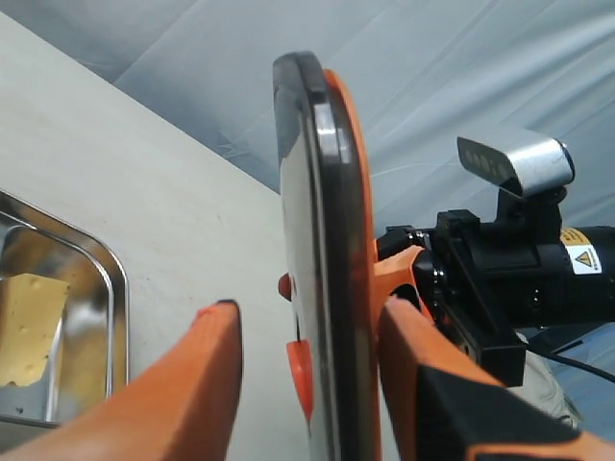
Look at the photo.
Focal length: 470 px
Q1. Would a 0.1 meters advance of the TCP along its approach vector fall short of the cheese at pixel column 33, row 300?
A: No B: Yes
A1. B

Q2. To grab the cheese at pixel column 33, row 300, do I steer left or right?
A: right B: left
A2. B

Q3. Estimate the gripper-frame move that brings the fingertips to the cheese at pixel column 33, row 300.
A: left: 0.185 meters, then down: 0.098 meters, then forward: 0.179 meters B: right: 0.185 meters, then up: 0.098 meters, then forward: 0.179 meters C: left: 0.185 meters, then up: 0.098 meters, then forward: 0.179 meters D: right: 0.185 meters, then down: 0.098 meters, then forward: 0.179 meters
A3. A

